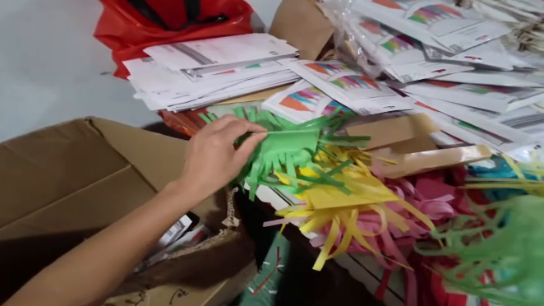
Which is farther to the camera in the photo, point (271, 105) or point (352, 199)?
point (271, 105)

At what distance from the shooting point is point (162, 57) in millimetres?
525

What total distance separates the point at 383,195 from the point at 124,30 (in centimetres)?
57.6

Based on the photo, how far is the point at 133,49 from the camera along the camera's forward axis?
20.70 inches

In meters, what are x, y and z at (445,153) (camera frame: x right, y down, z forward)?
(0.257, 0.001, 0.364)

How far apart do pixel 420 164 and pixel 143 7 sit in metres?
0.601

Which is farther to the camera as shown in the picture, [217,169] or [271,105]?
[271,105]

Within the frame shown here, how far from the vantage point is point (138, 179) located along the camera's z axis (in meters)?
0.794

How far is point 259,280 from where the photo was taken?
104.4 cm

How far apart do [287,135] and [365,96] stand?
0.198 m

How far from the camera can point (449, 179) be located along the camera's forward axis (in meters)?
0.422

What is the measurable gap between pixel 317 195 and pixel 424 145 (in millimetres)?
278

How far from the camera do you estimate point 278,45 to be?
60.8 cm

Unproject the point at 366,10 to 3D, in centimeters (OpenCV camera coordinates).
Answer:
(18.8, -37.2, 49.2)

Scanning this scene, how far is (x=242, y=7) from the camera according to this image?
2.049 feet

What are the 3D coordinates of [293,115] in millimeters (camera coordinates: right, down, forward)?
(44, -97, 505)

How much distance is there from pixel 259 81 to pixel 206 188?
0.346 metres

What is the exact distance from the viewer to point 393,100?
0.477m

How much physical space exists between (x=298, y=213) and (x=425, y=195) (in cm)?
19.8

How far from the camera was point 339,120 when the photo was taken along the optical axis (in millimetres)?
471
